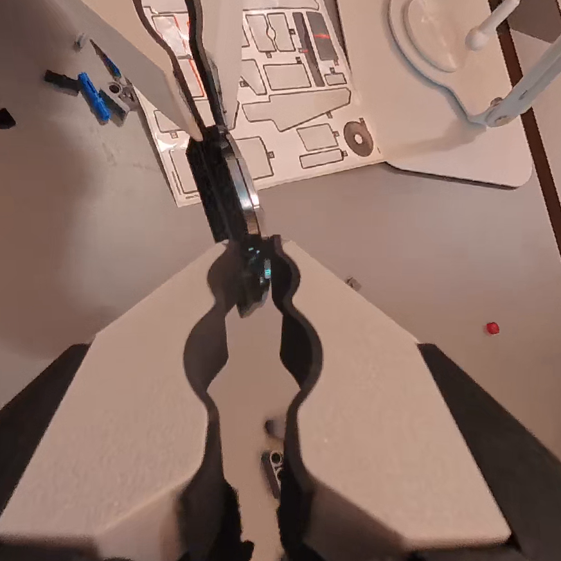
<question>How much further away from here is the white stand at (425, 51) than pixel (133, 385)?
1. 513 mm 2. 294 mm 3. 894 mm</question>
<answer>2. 294 mm</answer>
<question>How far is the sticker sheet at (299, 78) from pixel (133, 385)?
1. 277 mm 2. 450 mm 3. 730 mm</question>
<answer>1. 277 mm</answer>
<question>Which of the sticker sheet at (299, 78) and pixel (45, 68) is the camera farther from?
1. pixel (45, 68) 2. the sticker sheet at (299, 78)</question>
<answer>2. the sticker sheet at (299, 78)</answer>
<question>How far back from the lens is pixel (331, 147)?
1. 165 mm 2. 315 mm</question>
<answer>2. 315 mm</answer>
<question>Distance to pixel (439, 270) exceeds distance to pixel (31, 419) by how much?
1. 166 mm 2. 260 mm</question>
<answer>2. 260 mm</answer>
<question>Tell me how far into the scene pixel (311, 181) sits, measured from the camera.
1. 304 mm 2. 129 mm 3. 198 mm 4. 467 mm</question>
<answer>1. 304 mm</answer>
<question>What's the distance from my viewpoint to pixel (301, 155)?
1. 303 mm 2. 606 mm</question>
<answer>1. 303 mm</answer>
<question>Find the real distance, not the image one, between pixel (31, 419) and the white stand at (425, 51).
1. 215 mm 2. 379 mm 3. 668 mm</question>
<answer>2. 379 mm</answer>
